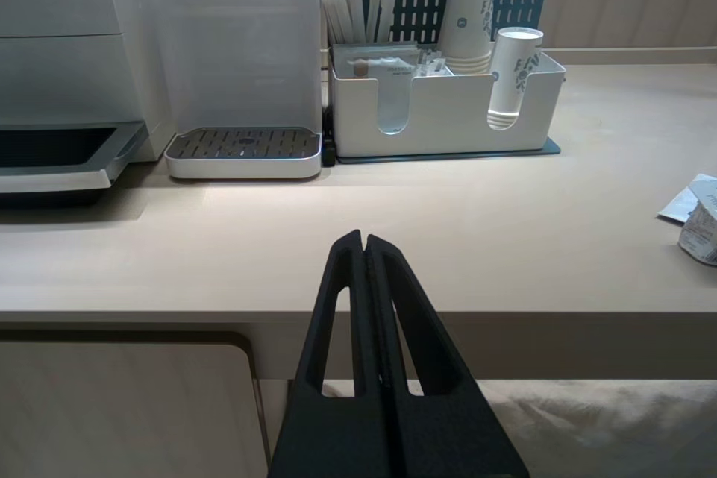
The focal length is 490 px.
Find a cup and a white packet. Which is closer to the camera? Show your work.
Cup: at (515, 60), depth ≈ 57.0 cm
White packet: at (677, 211), depth ≈ 51.4 cm
Depths: 51.4 < 57.0
Closer: white packet
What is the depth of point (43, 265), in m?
0.467
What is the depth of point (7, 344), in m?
0.441
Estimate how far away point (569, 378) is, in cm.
45.8
